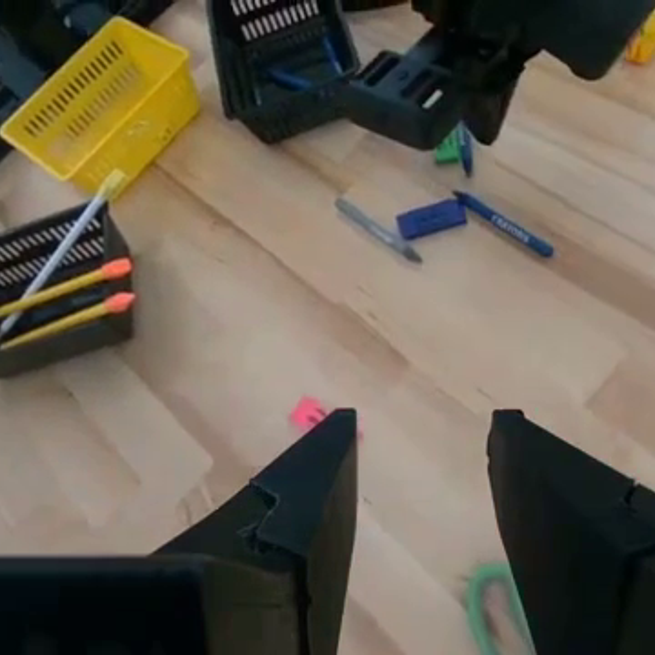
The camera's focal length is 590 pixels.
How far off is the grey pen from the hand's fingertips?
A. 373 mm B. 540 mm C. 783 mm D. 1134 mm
A
